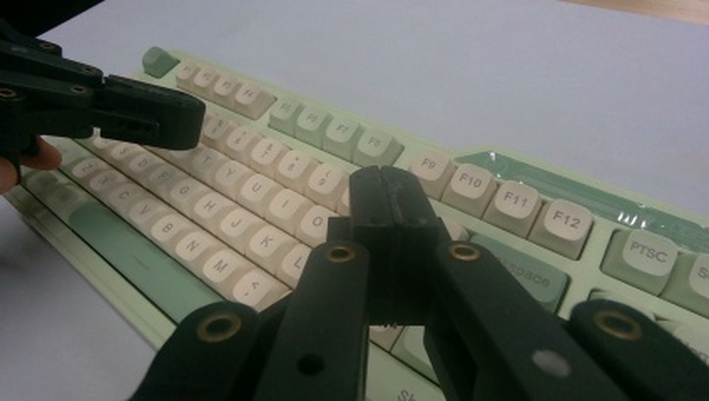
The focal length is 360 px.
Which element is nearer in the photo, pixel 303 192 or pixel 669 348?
pixel 669 348

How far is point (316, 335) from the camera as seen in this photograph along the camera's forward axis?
0.052 metres

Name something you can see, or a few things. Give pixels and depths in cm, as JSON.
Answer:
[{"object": "keyboard", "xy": [502, 201], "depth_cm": 14.2}]

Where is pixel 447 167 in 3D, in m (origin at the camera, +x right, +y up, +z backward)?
(0.039, 0.014, -0.154)

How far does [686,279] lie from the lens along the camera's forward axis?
0.380 ft

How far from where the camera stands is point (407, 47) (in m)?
0.277

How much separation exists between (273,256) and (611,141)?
0.191m

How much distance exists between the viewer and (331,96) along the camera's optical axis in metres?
0.255

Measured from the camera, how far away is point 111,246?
169 millimetres

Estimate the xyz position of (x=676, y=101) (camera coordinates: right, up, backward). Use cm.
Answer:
(18.7, 5.8, -21.0)

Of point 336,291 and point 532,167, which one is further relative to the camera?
point 532,167

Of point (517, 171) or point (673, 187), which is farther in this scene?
point (673, 187)

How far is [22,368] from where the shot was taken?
169mm

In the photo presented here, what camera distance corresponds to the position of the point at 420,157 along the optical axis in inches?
6.28

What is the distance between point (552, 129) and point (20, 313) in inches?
11.96

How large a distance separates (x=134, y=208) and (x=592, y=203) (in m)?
0.204

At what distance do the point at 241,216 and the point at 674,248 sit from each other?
0.538 ft

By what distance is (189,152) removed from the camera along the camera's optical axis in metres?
0.193
